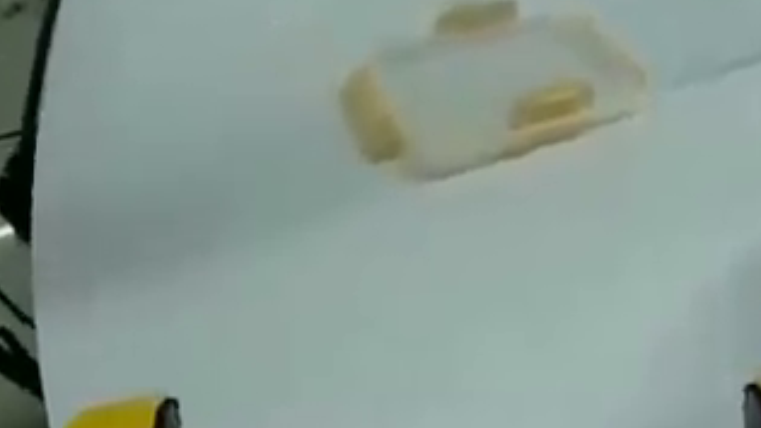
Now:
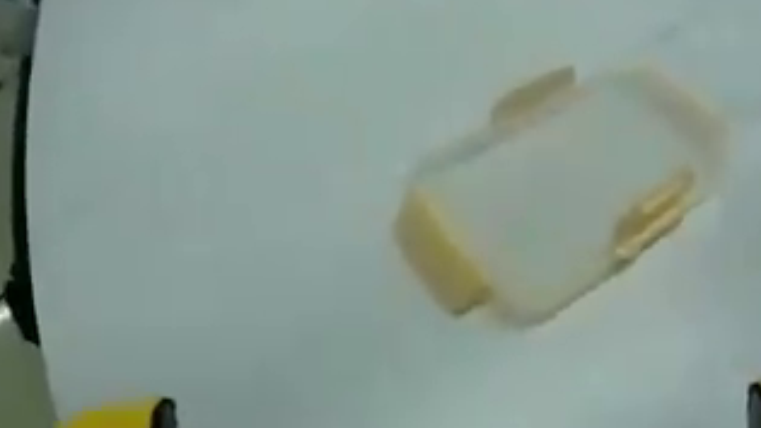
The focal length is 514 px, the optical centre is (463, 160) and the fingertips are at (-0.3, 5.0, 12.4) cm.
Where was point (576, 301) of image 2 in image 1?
[472, 170]
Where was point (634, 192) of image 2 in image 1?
[532, 87]
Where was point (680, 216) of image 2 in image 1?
[581, 127]
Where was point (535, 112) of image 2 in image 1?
[475, 35]
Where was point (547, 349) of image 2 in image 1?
[439, 198]
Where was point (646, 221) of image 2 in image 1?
[541, 114]
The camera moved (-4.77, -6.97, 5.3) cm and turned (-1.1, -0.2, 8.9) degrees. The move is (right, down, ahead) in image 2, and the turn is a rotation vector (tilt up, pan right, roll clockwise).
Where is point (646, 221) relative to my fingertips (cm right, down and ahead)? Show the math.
In image 1: (541, 114)
Lens distortion: small
With the camera's turn undone = (541, 114) rotated by (1.1, 0.2, -8.9) degrees = (534, 92)
Parallax in y = 92 - 221 = -129 px
Pixels from centre = 92 - 160 = -68 px
Depth = (focal length × move down - pixels from centre × move ahead) / parallax = (514 × (-6.97) - (-68) × 5.3) / (-129) = (-3582.58 - (-360.4)) / (-129) = -3222.18 / (-129) = 25.0 cm
Right of the camera ≈ 9.3 cm
Down from the camera ≈ 3.1 cm
From the fingertips = (right, down, depth) - fingertips = (9.3, 3.1, 25.0) - (-0.3, 5.0, 12.4) = (9.6, -1.9, 12.6) cm
Between the fingers? no
